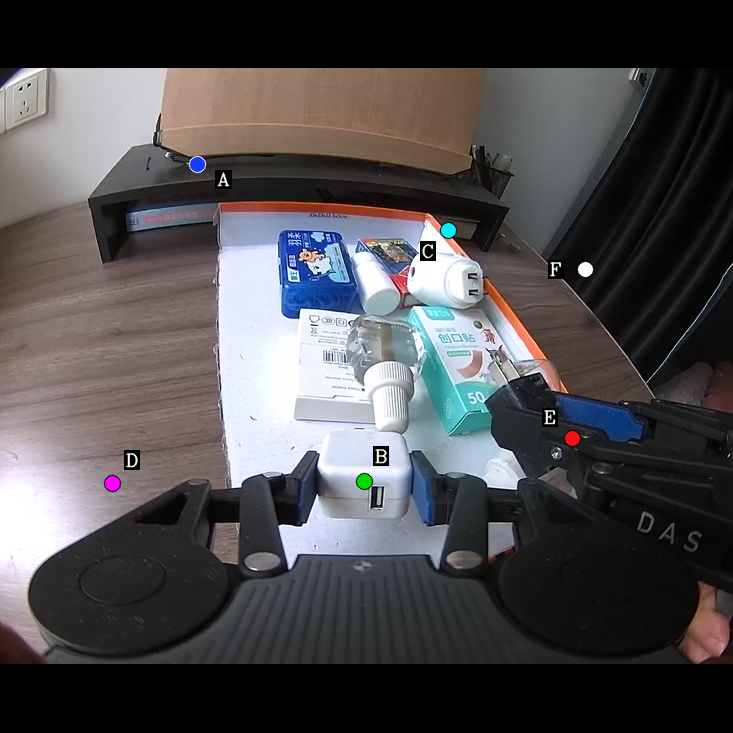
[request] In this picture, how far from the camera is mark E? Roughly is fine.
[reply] It's about 101mm away.
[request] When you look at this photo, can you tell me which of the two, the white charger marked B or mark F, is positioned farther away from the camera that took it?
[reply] It's mark F.
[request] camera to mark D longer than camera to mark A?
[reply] nope
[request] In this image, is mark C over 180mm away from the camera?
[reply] yep
